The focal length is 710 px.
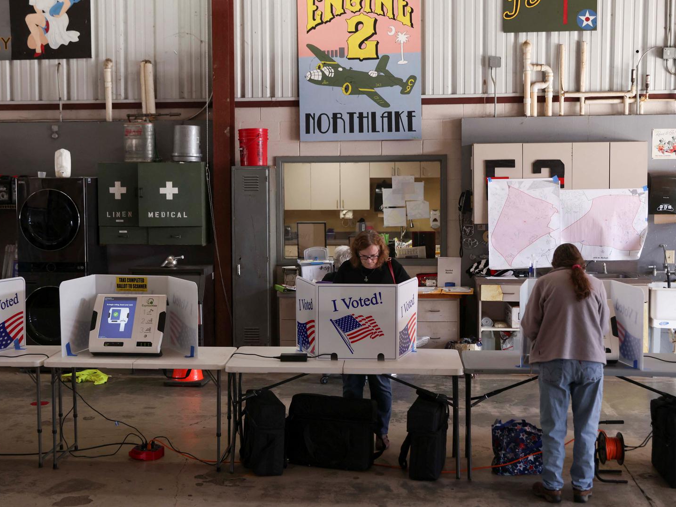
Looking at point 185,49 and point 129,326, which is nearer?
point 129,326

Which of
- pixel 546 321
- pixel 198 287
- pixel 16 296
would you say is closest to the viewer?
pixel 546 321

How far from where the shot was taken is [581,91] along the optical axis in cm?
666

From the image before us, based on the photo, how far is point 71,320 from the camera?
428 cm

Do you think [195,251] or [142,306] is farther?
[195,251]

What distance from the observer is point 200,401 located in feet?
18.7

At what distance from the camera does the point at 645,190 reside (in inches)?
252

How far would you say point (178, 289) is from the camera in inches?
168

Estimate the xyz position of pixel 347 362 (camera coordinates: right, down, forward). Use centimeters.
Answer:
(6, 63, 409)

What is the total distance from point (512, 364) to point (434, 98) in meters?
3.47

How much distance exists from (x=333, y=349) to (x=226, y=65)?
3604 millimetres

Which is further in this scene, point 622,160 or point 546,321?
point 622,160

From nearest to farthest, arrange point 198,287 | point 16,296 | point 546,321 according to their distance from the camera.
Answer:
point 546,321
point 16,296
point 198,287

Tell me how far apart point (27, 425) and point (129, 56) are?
383cm

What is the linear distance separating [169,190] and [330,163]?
5.14 ft

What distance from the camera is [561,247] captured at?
3.81 m

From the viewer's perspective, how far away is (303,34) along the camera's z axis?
688 cm

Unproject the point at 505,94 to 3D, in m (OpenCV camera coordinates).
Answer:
(1.60, -1.52, 6.80)

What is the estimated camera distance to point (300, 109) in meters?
6.89

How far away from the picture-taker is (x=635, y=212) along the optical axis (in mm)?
6442

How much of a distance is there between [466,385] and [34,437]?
2.94 m

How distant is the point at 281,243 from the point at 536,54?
304 centimetres

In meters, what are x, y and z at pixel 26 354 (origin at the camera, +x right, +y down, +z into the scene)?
(-1.92, 0.62, 4.38)
